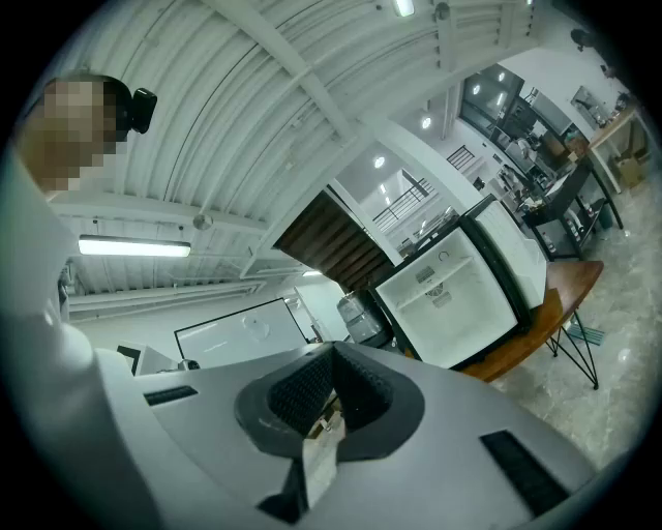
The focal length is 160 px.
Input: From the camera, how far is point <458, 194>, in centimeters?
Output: I'd say 103.9cm.
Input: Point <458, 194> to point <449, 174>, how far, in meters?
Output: Estimated: 0.196m.
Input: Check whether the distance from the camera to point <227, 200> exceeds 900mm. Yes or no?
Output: Yes.
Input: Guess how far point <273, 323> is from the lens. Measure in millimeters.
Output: 1537mm or so.
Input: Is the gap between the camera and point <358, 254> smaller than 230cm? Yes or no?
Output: No.
